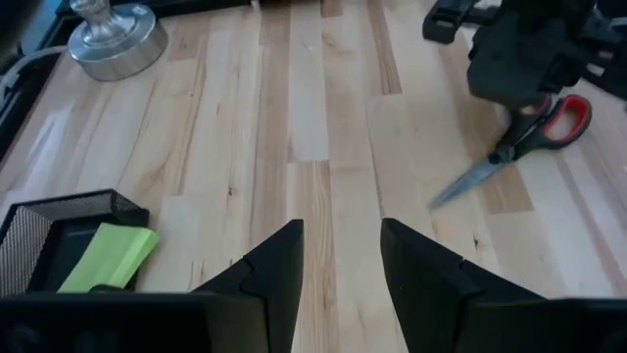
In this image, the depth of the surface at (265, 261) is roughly 7.3 cm.
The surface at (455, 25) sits 28.2 cm from the camera.
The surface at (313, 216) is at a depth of 29.8 cm.
